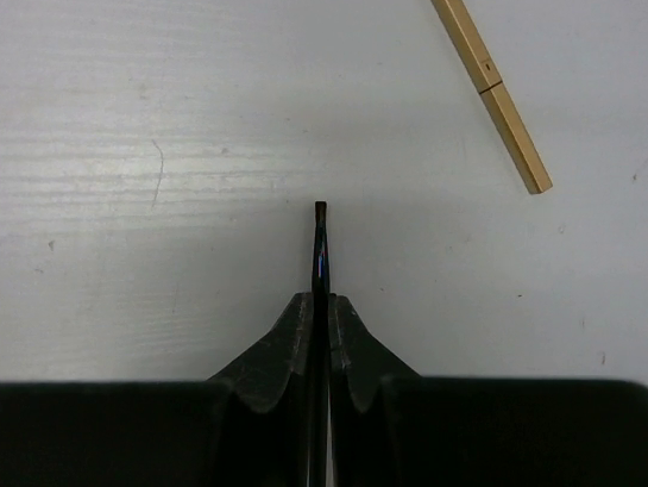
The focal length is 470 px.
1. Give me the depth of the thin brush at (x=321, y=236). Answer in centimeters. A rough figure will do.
Approx. 15 centimeters
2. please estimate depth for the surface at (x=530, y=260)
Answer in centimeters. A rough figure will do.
Approx. 17 centimeters
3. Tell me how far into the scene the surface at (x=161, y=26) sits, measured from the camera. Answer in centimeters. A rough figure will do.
Approx. 14 centimeters
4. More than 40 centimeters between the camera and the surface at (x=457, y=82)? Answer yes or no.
No
